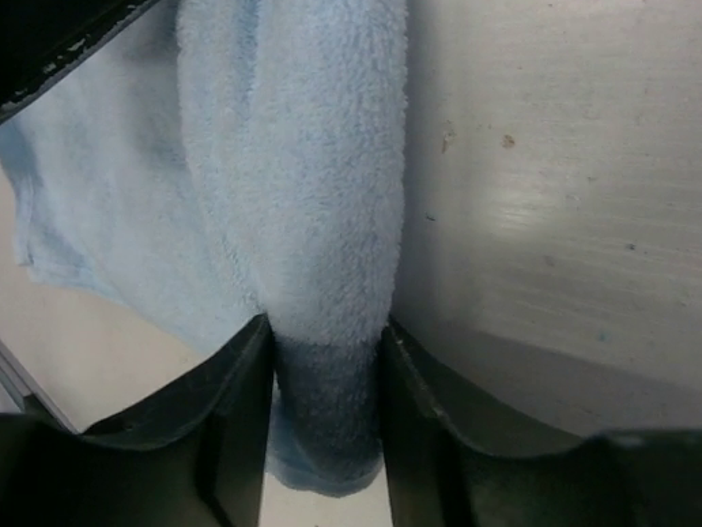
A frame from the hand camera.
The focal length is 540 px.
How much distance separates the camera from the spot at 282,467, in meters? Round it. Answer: around 0.15 m
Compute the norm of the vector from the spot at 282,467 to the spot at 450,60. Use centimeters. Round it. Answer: around 12 cm
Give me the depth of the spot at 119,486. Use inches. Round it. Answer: around 2 in
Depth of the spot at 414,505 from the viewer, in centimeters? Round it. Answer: around 9 cm
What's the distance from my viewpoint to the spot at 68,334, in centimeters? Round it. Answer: around 39 cm
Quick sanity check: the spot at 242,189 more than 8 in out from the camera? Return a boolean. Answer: false
